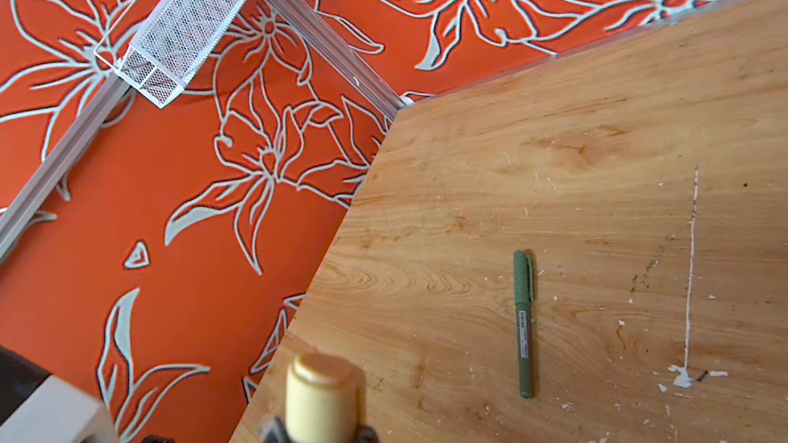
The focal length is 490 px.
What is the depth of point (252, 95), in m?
0.861
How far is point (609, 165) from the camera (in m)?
0.488
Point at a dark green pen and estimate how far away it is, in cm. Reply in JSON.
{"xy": [523, 323], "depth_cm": 44.7}
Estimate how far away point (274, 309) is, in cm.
84.5
